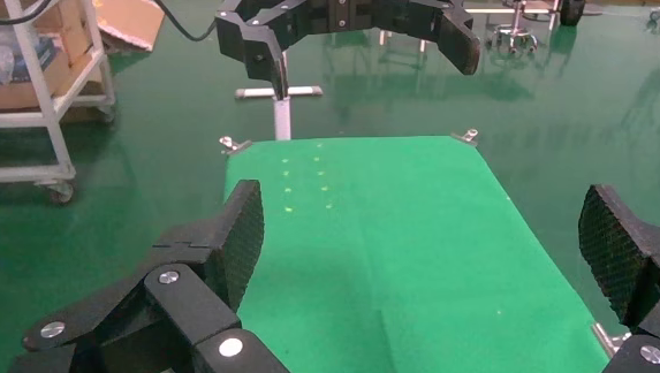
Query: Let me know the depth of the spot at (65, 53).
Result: Approx. 2.17 m.
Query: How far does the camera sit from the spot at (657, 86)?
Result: Approx. 3.41 m.
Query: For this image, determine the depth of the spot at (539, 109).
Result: Approx. 3.18 m.
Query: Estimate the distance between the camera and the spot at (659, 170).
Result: Approx. 2.55 m.
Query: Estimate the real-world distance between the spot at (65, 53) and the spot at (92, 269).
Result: Approx. 0.92 m.
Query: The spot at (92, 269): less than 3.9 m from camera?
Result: Yes.
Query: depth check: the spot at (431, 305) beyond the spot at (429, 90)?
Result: No.
